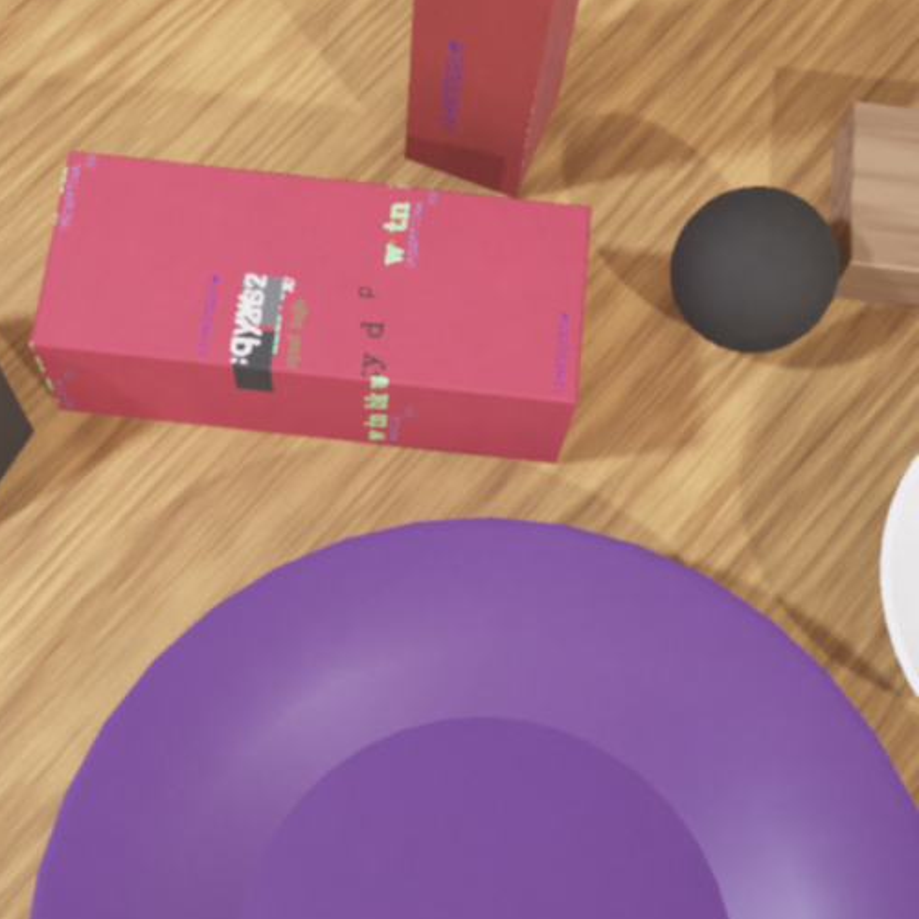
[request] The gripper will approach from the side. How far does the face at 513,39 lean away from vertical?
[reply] 0 deg.
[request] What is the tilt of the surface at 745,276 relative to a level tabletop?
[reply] 37 deg.
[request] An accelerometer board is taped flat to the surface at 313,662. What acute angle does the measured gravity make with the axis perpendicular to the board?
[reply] 30 deg.
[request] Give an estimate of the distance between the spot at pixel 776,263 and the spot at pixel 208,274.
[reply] 12.8cm.
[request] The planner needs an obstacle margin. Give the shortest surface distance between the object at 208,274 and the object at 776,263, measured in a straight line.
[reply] 2.2cm.
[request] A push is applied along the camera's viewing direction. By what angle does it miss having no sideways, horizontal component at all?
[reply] 21 deg.
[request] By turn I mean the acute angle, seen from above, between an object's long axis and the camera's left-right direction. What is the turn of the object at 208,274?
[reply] 5 deg.
